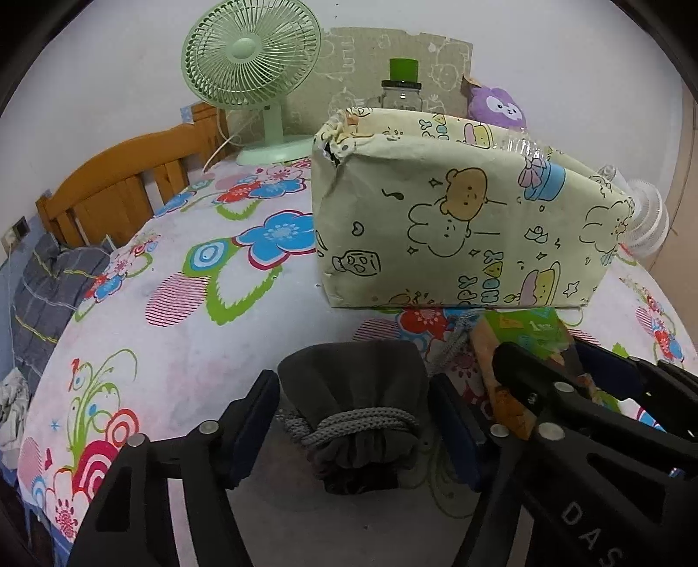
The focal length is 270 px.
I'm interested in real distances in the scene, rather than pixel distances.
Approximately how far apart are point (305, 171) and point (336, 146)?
11.90 inches

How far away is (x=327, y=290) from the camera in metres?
0.15

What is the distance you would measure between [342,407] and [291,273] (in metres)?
0.12

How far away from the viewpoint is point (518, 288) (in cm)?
13.8

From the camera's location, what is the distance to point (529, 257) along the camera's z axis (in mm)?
120

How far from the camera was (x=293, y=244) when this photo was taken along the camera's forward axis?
8.25 inches

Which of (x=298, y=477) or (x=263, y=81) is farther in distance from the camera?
(x=263, y=81)

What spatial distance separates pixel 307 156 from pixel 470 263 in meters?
0.40

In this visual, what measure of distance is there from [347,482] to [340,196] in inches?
4.09

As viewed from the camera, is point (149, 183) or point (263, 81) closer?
point (263, 81)

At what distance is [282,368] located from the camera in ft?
0.33

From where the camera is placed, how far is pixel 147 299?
0.17 metres

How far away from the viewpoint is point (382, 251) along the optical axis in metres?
0.12

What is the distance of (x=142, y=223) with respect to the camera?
0.60 meters

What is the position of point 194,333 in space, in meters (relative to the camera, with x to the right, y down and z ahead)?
(-0.099, 0.018, 0.148)

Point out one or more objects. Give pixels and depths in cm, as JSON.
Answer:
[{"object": "grey drawstring pouch", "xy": [358, 392], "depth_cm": 8.6}]

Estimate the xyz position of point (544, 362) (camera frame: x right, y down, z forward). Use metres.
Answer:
(0.072, 0.021, 0.080)
